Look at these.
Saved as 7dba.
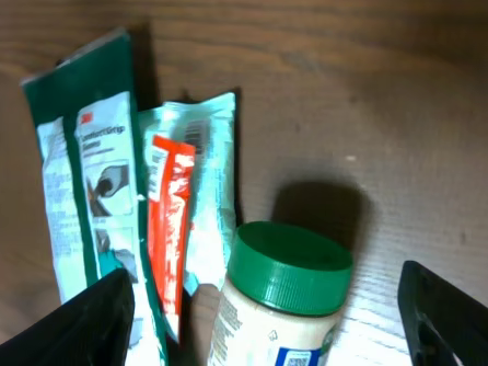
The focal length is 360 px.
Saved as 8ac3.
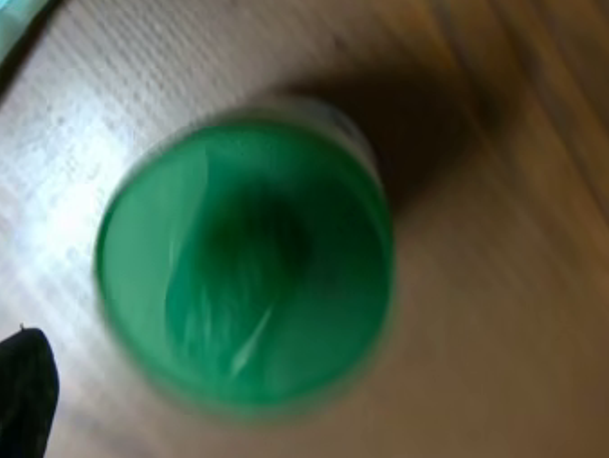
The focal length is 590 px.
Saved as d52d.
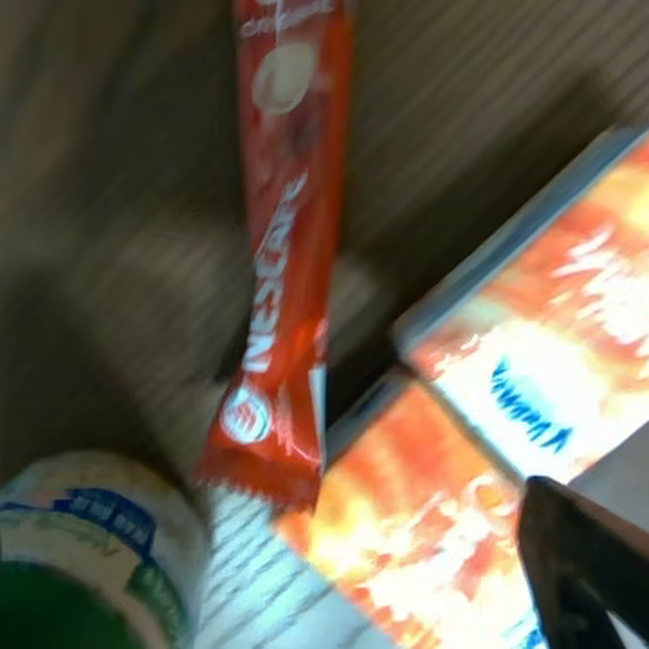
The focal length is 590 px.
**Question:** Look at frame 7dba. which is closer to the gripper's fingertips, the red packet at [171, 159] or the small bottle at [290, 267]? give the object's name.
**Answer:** the small bottle

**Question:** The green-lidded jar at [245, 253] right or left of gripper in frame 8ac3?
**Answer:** left

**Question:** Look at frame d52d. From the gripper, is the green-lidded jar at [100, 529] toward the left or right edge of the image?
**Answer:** left

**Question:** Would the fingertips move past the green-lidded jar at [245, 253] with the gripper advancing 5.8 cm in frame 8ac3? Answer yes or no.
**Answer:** yes

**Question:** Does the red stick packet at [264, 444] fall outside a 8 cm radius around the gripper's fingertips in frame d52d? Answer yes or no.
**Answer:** no

